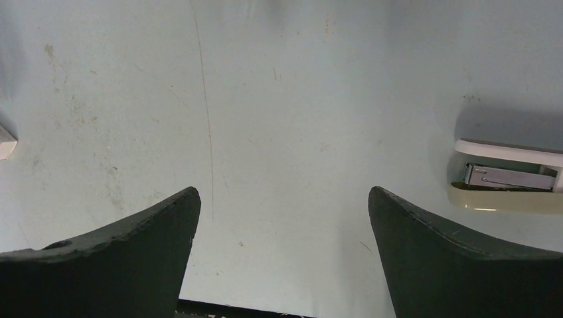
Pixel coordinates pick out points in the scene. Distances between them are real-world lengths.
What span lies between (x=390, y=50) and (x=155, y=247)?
0.21 metres

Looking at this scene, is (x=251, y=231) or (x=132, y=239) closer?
(x=132, y=239)

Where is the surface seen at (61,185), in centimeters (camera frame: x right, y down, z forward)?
(-24.9, 2.9, 31.7)

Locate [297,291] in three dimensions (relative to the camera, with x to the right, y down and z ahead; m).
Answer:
(0.013, 0.129, 0.277)

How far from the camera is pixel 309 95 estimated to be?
0.24m

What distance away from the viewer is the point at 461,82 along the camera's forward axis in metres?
0.21

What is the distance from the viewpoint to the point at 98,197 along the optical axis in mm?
309

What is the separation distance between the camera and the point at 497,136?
21.7 centimetres

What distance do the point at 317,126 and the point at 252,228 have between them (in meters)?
0.12

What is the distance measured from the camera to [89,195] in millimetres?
311

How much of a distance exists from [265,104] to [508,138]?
0.635 feet

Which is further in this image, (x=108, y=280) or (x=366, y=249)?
(x=366, y=249)

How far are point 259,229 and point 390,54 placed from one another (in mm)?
190

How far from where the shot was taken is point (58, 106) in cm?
29.9

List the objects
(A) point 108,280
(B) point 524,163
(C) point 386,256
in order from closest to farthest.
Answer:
(A) point 108,280
(C) point 386,256
(B) point 524,163

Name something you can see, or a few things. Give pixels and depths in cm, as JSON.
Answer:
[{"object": "stapler", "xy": [507, 177], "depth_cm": 20.2}]

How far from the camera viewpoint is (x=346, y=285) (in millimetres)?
265

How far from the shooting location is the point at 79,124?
298mm
